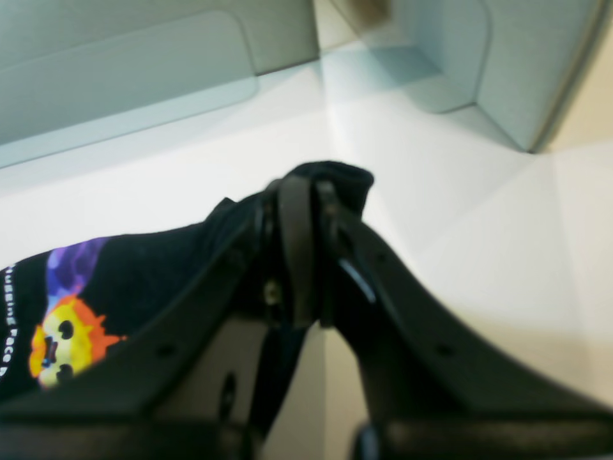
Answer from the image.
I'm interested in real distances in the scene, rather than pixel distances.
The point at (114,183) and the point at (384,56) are 41 cm apart.
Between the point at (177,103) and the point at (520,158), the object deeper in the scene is the point at (177,103).
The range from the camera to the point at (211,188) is 40 cm.
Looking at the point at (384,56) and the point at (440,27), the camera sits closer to the point at (440,27).
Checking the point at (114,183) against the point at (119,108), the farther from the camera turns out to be the point at (119,108).
